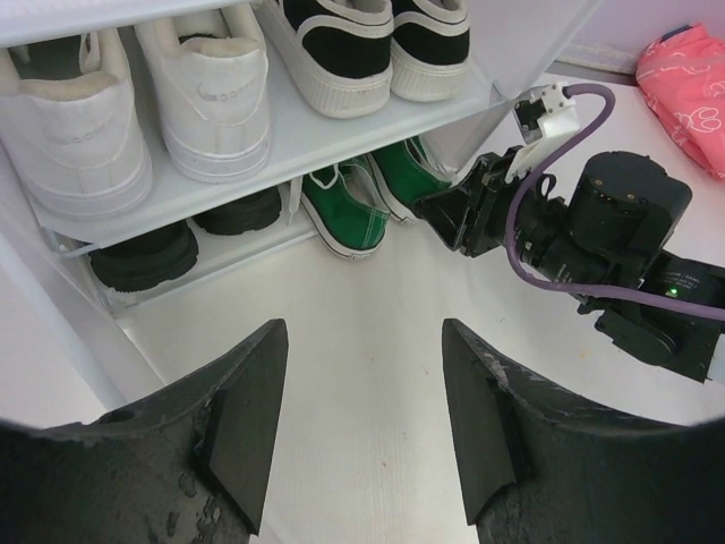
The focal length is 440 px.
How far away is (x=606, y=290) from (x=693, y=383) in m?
0.379

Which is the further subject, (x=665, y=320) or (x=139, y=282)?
(x=139, y=282)

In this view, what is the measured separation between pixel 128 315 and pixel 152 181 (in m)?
0.184

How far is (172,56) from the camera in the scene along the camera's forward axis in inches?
9.32

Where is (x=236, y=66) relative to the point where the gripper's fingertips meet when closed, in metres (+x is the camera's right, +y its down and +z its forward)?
(-0.068, -0.127, 0.082)

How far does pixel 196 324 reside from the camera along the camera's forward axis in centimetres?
42.9

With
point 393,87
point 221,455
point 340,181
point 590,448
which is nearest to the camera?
point 590,448

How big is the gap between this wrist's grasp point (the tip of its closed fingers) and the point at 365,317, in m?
0.330

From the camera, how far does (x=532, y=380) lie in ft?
0.303

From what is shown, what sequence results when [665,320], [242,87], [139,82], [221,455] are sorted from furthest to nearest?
[665,320], [139,82], [242,87], [221,455]

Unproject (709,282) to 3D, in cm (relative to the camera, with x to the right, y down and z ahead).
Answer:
(23.1, 0.8, 29.7)

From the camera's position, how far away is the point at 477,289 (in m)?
0.526

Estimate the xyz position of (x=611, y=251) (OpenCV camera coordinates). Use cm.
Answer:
(17.3, -1.4, 31.4)

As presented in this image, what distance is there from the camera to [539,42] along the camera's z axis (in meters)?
0.365

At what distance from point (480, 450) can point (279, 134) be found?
0.997 feet

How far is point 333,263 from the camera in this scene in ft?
1.601

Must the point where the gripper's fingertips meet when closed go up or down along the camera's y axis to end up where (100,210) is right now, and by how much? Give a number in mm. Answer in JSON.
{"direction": "up", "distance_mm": 55}

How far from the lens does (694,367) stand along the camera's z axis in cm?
30.1

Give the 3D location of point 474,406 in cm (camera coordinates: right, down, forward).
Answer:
(2.5, 3.2, 10.4)

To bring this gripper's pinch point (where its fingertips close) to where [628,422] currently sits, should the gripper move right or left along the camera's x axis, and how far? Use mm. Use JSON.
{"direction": "right", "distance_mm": 42}

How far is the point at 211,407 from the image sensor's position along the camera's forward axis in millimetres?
80

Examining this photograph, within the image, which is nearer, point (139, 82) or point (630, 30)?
point (139, 82)

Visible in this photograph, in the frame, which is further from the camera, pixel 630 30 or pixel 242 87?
pixel 630 30

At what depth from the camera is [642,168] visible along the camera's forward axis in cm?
30.4

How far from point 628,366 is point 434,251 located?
0.285 m

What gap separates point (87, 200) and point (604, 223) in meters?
0.326

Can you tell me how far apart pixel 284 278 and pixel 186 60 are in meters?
0.266
